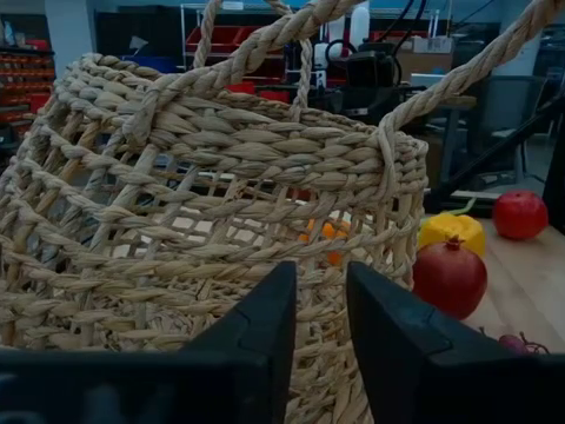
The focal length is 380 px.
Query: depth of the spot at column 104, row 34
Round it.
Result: That's 4.3 meters.
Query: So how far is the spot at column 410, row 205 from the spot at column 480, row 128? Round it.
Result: I get 3.1 meters.
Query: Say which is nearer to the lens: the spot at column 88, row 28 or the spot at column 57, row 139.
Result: The spot at column 57, row 139 is nearer the lens.
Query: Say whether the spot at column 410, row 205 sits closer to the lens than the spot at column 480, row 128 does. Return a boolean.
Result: true
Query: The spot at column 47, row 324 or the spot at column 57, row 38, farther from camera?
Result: The spot at column 57, row 38 is the farther one.
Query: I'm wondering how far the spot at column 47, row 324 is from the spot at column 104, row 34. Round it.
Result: I get 4.9 meters.
